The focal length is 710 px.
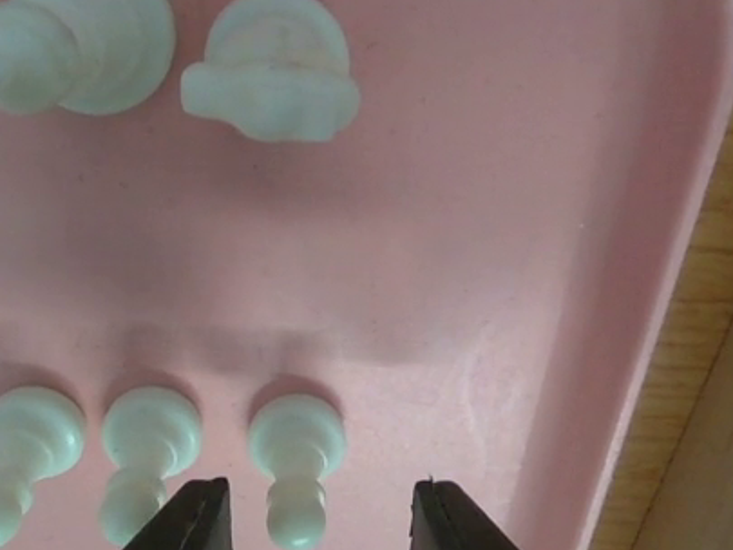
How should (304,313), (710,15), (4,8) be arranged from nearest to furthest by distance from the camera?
(4,8) < (710,15) < (304,313)

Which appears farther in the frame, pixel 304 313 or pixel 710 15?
pixel 304 313

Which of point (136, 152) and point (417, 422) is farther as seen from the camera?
point (417, 422)

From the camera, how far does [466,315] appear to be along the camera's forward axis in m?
0.109

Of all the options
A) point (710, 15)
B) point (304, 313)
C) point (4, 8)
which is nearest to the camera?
point (4, 8)

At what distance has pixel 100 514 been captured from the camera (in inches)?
3.72

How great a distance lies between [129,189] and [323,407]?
45mm

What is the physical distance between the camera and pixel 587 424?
11.2cm

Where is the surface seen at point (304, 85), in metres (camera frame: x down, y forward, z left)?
(-0.017, 0.064, 0.006)

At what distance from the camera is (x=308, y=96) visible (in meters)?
0.064

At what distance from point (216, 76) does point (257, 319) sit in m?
0.047

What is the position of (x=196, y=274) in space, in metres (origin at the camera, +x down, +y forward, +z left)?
(0.000, 0.102, 0.025)

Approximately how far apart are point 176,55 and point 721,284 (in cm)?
8.9

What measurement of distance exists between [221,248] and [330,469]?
0.040 meters

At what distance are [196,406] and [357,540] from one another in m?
0.040

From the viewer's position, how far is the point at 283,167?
97mm

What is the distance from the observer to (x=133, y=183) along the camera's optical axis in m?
0.096

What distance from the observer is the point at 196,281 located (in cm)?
10.3

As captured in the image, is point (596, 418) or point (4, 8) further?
point (596, 418)

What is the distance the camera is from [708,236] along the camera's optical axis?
4.36 inches

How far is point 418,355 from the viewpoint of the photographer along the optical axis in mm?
112

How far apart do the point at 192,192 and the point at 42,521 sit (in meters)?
0.067

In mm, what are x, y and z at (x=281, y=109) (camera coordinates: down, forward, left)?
(-15, 64, 8)
